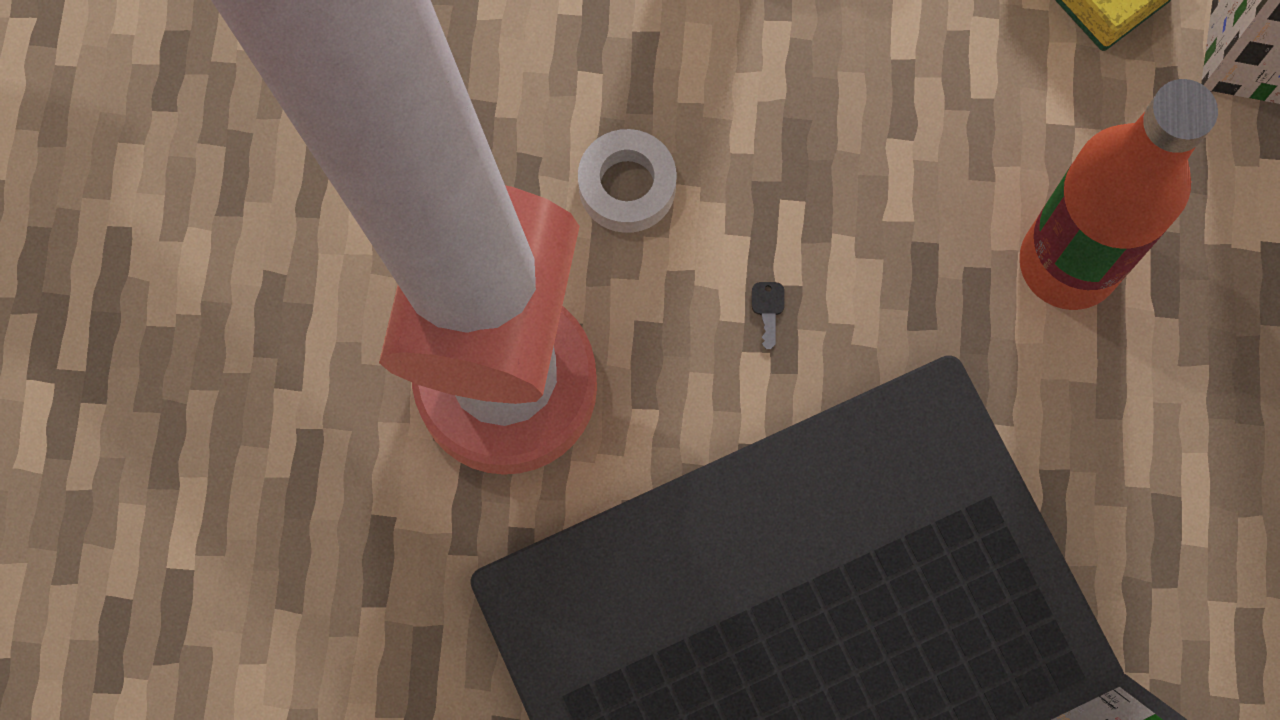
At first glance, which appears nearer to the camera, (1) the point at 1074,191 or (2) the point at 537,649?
(1) the point at 1074,191

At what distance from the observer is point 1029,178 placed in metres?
1.078

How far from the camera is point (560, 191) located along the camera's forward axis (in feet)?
3.530

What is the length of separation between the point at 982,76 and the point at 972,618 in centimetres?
32.7

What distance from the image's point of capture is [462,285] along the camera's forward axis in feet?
2.489

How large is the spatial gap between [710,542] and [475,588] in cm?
13.3

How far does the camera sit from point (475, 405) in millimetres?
966

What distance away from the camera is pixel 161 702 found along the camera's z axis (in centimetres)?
100.1

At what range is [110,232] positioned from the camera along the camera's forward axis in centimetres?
106.9

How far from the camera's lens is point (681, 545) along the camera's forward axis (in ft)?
3.317

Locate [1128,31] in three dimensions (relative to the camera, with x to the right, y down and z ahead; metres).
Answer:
(0.295, -0.198, 1.097)

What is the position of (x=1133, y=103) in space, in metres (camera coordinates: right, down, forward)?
(0.296, -0.154, 1.090)

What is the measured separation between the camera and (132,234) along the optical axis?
1.069 m

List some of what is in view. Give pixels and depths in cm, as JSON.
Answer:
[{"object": "key", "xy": [768, 308], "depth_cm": 105.5}]

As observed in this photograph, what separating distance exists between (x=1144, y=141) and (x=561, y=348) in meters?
0.336

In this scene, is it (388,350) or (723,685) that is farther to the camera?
(723,685)

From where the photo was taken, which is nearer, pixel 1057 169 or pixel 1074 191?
pixel 1074 191

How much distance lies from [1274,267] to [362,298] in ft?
1.750
